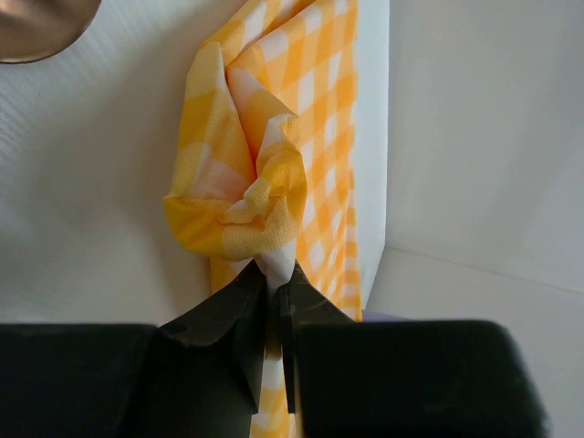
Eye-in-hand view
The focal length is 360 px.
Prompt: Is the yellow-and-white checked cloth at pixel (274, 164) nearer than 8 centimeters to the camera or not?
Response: no

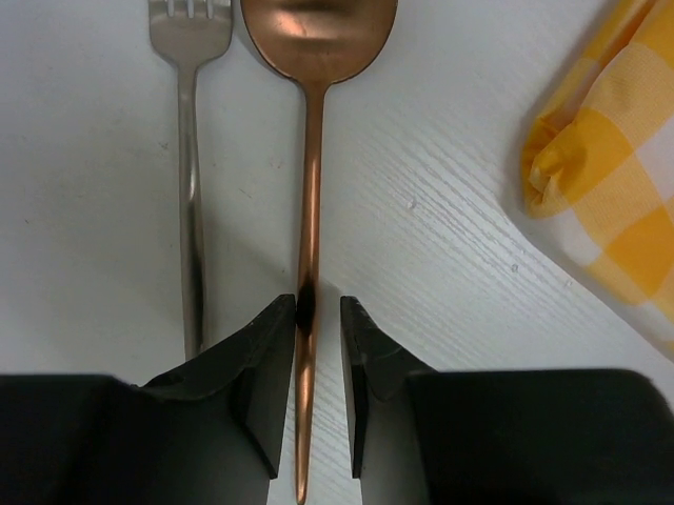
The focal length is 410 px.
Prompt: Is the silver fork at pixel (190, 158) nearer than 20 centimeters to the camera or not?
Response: yes

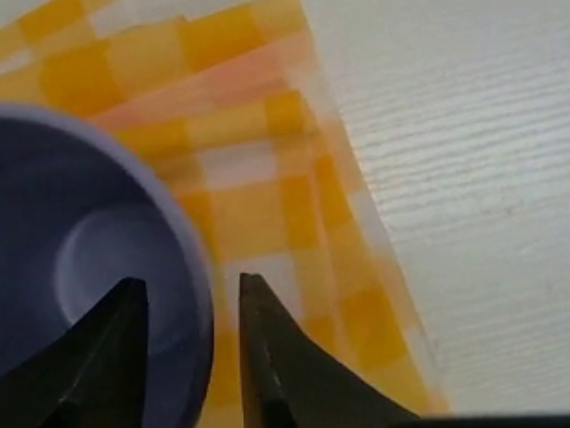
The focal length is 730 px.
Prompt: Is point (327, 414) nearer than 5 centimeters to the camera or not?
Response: no

